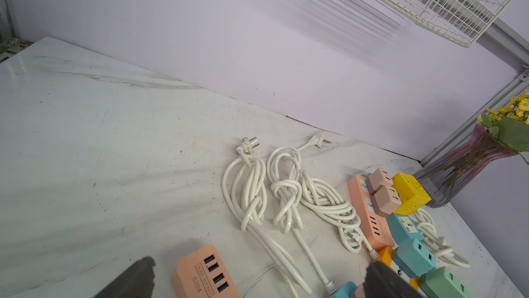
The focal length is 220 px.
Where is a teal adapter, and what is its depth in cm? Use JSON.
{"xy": [414, 258], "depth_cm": 35.0}
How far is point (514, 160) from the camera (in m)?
0.609
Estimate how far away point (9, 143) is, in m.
0.278
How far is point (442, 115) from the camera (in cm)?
68.7
